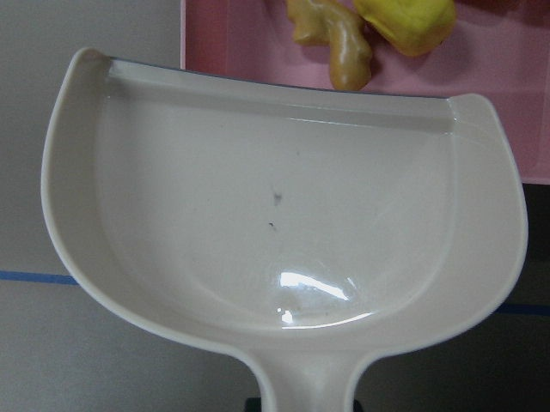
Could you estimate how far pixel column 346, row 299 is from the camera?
Around 20.8 centimeters

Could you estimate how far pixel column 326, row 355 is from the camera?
Around 15.4 centimeters

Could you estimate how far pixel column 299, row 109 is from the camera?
Around 23.9 centimeters

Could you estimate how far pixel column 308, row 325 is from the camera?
Around 19.9 centimeters

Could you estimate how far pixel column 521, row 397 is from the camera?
Around 40.3 centimeters

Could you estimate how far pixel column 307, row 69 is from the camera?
Around 38.4 centimeters

